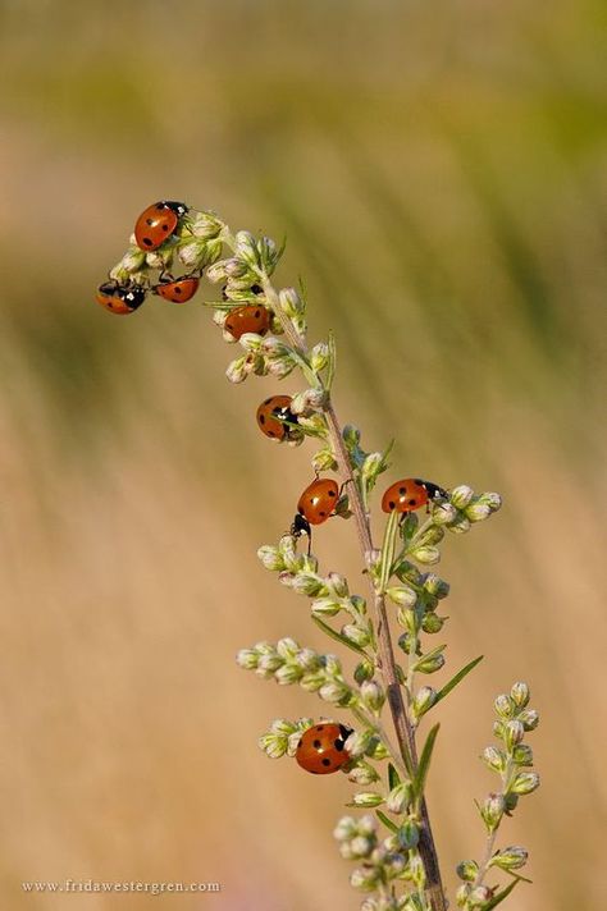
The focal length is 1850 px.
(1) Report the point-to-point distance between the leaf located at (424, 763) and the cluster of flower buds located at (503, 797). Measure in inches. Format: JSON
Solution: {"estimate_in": 1.0}
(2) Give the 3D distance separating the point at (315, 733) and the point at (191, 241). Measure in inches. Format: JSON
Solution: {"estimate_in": 2.4}
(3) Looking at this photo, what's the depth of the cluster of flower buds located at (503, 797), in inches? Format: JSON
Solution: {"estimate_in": 8.4}
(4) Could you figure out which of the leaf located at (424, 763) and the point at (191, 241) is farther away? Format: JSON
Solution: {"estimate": "point at (191, 241)"}
